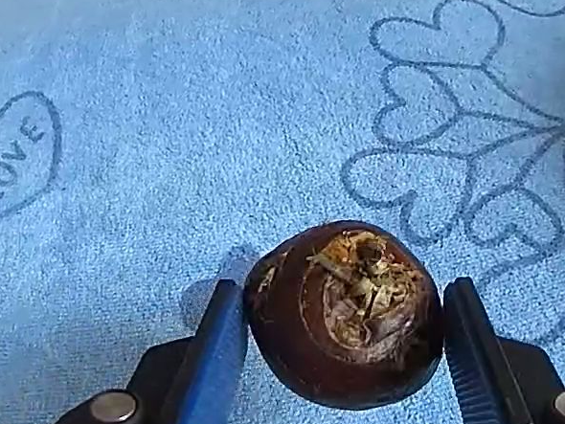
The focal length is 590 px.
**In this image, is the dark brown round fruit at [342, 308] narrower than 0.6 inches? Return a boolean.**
False

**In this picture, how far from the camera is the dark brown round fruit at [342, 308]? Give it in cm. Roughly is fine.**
11 centimetres

